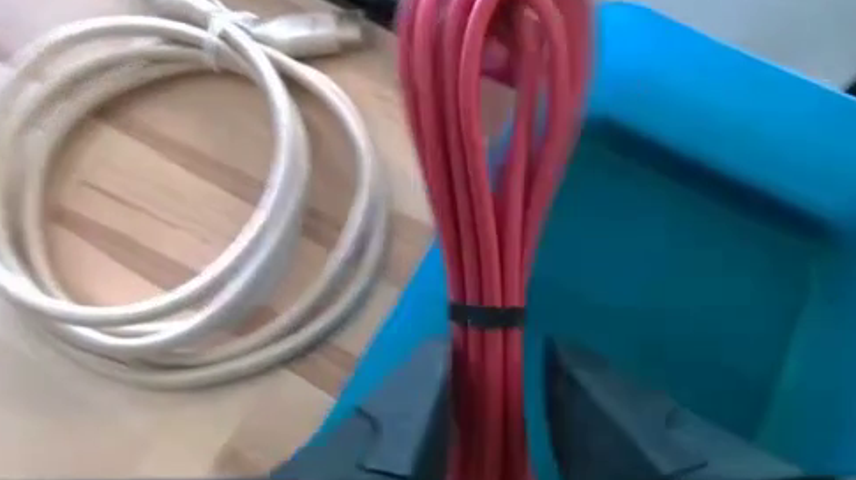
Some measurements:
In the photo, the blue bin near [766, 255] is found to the right of the gripper.
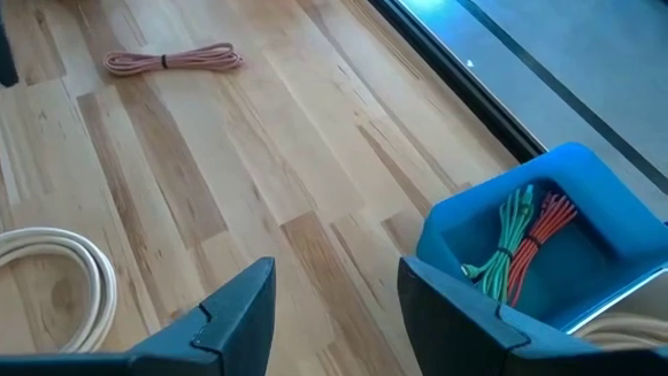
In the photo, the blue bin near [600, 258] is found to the right of the gripper.
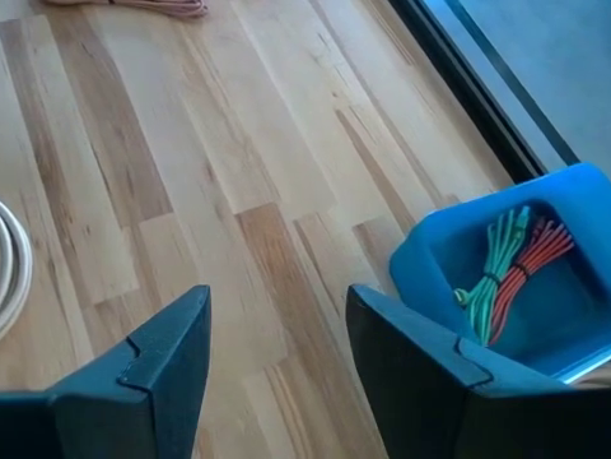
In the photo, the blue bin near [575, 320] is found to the right of the gripper.
